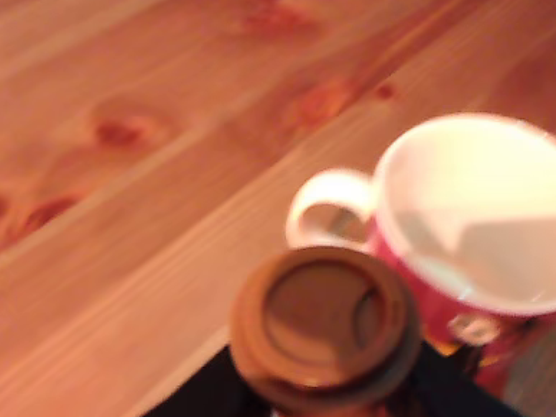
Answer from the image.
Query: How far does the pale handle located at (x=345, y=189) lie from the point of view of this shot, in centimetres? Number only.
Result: 23.0
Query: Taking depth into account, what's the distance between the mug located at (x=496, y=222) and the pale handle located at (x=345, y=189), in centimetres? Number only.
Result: 6.0
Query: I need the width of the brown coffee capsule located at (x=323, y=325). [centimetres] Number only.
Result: 2.9
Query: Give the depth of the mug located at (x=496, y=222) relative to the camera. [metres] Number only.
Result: 0.242
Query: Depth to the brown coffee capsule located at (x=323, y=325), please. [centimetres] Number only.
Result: 10.2
